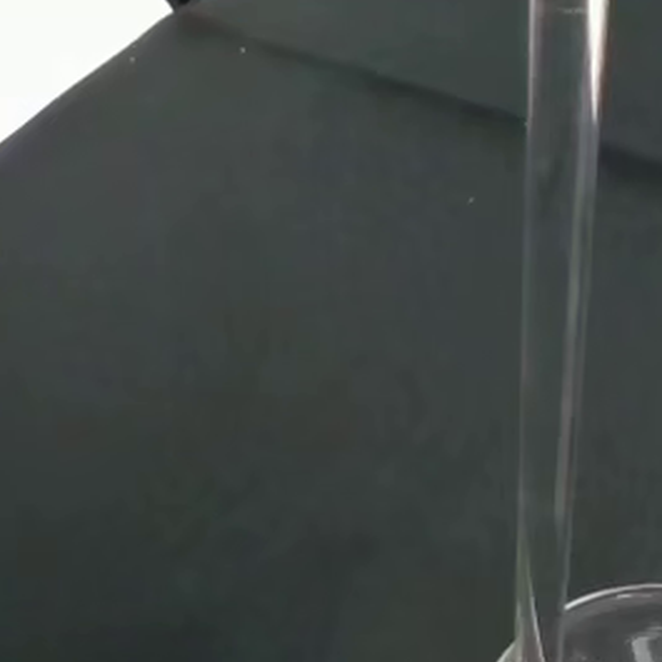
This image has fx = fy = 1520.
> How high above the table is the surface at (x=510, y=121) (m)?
0.000
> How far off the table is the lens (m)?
0.334
